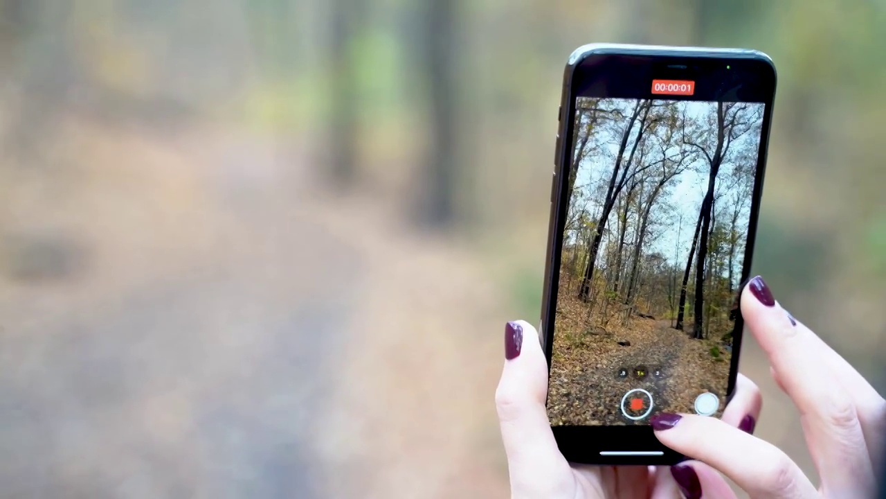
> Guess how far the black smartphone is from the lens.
32 cm
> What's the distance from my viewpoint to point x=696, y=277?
33 cm
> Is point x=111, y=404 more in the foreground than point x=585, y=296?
No
